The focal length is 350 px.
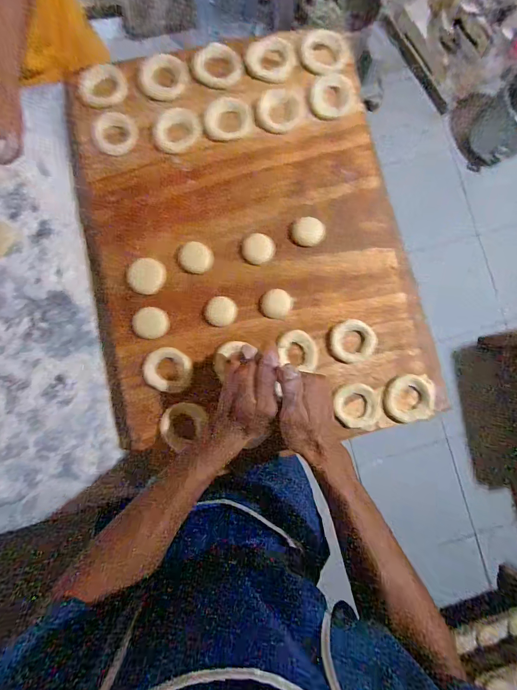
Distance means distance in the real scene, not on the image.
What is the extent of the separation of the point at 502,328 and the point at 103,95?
1.69 m

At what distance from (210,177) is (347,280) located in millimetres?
248

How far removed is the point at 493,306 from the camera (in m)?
1.57

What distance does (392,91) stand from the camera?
165.6 cm

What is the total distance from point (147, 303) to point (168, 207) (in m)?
0.14

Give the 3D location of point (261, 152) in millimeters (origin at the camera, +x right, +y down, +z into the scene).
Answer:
(5, -283, 516)

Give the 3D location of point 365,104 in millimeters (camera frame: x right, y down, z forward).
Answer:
(460, -1034, 1508)

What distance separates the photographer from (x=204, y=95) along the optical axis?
0.51m

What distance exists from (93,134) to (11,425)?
1.402ft

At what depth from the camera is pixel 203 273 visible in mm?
493

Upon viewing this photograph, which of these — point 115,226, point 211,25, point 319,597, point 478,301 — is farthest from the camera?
point 478,301

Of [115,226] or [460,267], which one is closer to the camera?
[115,226]

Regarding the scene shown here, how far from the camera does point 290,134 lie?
518 millimetres

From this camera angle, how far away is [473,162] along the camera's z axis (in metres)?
1.54

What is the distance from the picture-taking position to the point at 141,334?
0.48 m

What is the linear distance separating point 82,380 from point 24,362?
87mm

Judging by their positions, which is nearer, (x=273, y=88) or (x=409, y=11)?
(x=273, y=88)

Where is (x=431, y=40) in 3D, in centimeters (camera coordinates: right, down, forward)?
(73.1, -128.9, 148.5)

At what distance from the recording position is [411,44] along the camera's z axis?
1524 mm

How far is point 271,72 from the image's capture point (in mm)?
523

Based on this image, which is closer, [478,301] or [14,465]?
[14,465]

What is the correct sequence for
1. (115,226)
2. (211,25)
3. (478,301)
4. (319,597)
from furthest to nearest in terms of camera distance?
(478,301), (211,25), (115,226), (319,597)

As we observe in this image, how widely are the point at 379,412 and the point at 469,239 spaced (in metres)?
1.48
